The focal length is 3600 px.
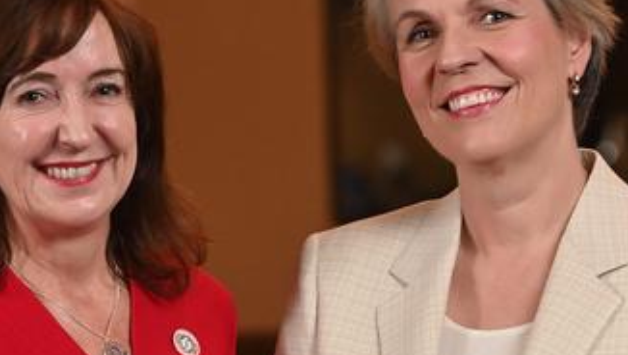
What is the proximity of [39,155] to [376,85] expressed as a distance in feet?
31.0

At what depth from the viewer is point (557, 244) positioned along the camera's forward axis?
4026 millimetres

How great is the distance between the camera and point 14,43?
3803 mm

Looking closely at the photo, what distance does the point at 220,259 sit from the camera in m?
12.3

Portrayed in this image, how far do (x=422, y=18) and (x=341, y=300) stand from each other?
40 centimetres

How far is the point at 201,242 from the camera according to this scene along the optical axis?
4.37 metres

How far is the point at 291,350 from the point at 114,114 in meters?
0.41

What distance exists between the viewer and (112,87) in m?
3.95

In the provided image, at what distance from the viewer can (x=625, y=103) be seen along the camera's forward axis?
55.4ft

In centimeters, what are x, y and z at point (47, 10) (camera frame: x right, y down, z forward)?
(-28, -18, 385)

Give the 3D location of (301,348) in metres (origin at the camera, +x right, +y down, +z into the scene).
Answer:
(-0.01, 0.20, 4.15)

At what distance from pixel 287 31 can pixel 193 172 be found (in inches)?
22.8

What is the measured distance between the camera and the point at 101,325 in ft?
13.3

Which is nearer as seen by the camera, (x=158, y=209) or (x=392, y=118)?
(x=158, y=209)

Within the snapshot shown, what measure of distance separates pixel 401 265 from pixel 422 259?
0.11 ft

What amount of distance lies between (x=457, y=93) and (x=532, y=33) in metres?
0.10

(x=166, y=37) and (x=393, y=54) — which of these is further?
(x=166, y=37)

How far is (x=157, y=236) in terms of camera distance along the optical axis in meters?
4.23

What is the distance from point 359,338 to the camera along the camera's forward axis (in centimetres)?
410

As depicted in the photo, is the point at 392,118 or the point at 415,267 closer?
the point at 415,267

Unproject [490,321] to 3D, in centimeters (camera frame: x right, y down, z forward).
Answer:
(20, 16, 401)
